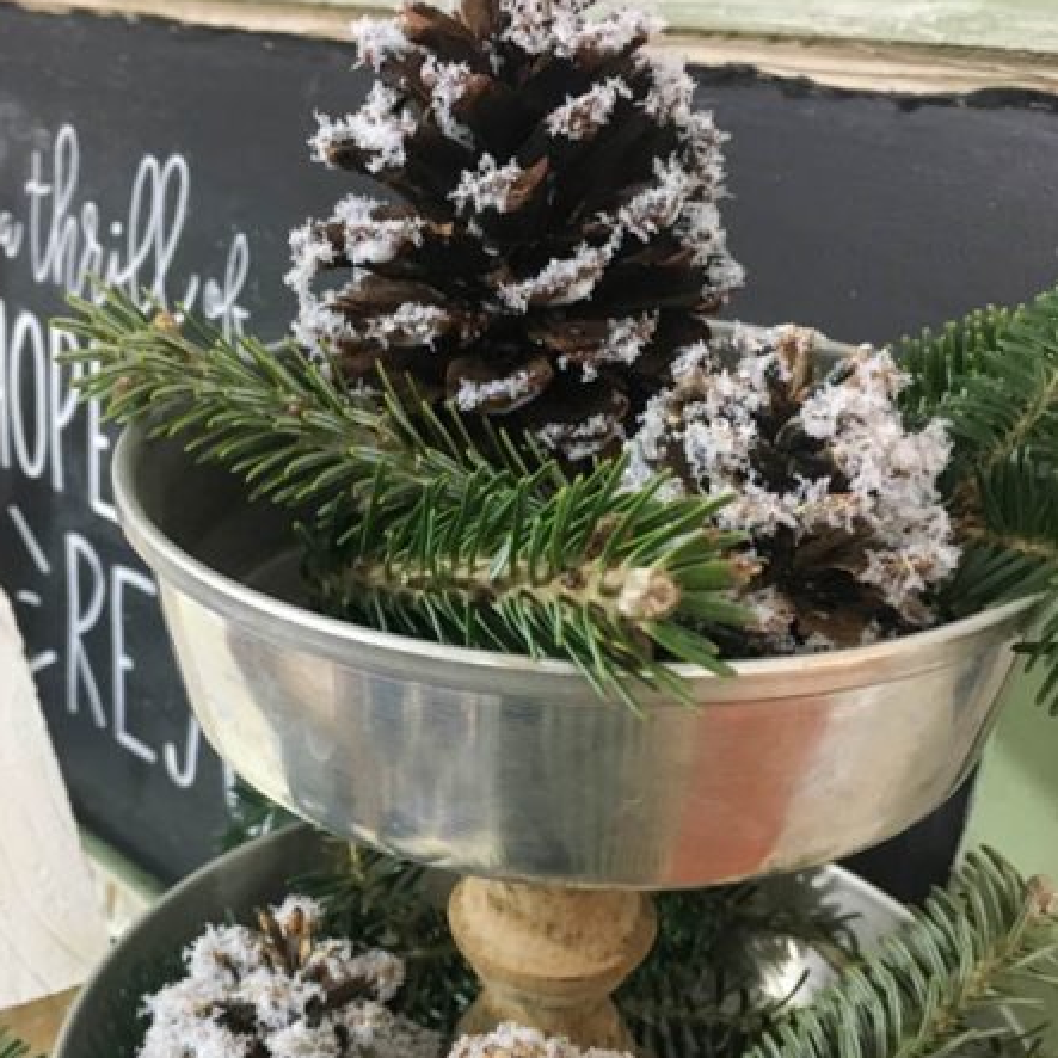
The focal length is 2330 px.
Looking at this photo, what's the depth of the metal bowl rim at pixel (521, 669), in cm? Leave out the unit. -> 45.0
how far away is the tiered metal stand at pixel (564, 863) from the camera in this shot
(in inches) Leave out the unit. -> 19.1
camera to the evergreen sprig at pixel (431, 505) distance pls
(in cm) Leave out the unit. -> 48.3
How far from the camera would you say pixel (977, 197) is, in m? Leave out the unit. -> 0.692
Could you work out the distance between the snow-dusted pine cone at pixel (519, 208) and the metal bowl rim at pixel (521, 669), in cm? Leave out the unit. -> 12.3
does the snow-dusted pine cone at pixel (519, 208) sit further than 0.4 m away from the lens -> Yes.
